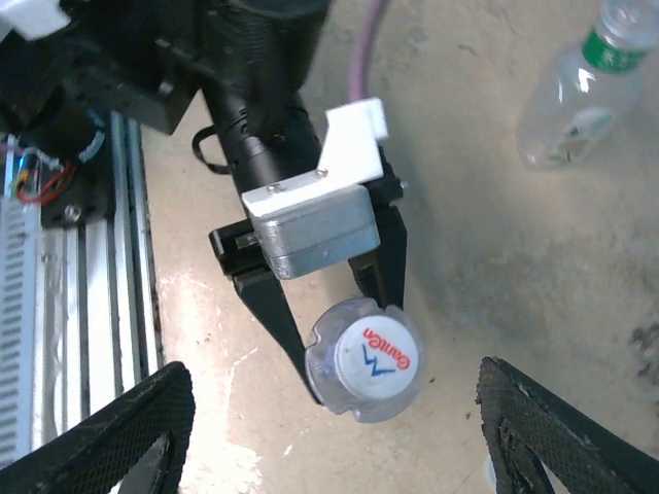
closer to camera (the surface at (385, 475) vs the surface at (107, 287)) ... The surface at (385, 475).
far object the surface at (363, 438) vs the surface at (106, 448) ... The surface at (363, 438).
depth of the surface at (442, 396) ... 31.6 centimetres.
point-to-point distance the surface at (107, 287)–the surface at (556, 243) ... 41.0 centimetres.
